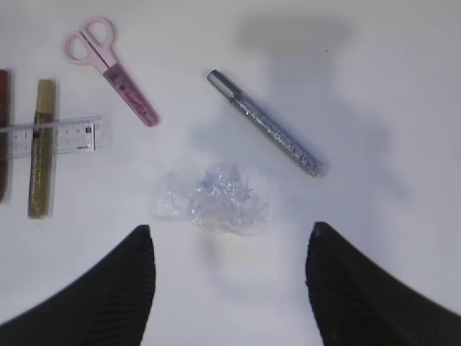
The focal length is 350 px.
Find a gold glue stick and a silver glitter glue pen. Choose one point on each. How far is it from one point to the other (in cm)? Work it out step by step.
Gold glue stick: at (40, 148), depth ≈ 32.3 cm
Silver glitter glue pen: at (266, 122), depth ≈ 29.8 cm
Gap in the image plane ≈ 20.4 cm
Depth gap = 32.3 - 29.8 = 2.5 cm
Straight-line distance = sqrt(gap in the image plane^2 + depth gap^2) = sqrt(20.4^2 + 2.5^2) = 20.6 cm
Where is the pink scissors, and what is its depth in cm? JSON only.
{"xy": [112, 68], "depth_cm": 32.9}
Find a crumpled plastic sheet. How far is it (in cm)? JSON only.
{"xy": [217, 198], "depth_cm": 31.0}
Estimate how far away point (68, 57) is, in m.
0.338
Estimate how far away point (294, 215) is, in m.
0.300
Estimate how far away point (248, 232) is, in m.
0.304
